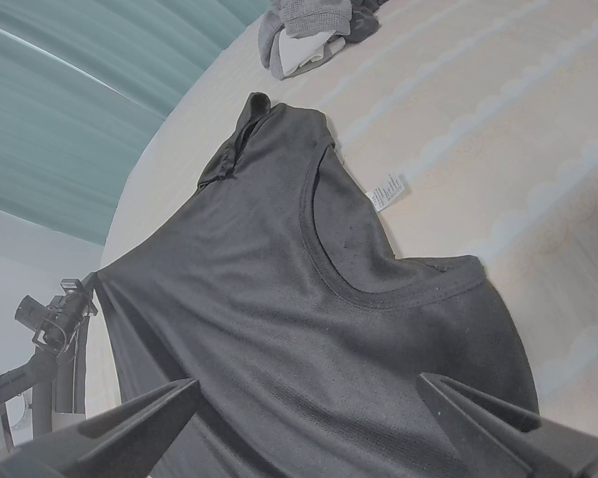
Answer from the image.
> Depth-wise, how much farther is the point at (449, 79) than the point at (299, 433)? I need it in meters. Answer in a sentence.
I'd say 0.033 m.
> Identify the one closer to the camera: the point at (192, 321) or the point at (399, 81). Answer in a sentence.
That's the point at (399, 81).
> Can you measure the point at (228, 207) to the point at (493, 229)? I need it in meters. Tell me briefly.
Best guess: 0.265 m.
